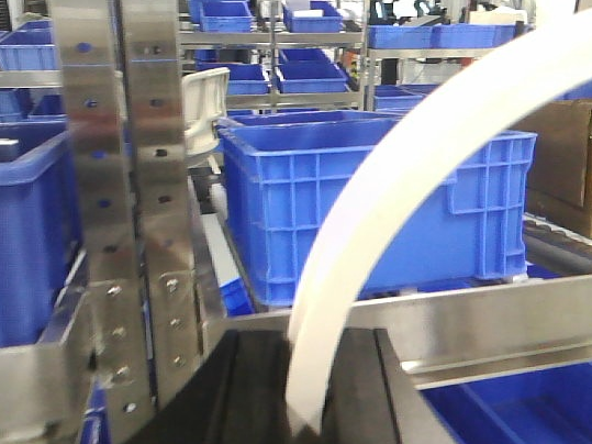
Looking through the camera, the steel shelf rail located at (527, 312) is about 579 mm away.
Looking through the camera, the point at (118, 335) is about 546 mm away.
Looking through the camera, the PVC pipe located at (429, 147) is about 83 mm away.
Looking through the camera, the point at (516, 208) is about 632 mm away.
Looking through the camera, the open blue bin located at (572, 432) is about 1219 mm away.
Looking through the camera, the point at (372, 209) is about 85 mm away.
